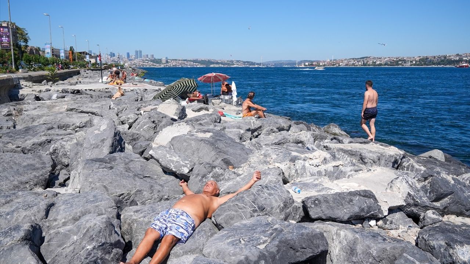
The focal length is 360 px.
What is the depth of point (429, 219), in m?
4.984
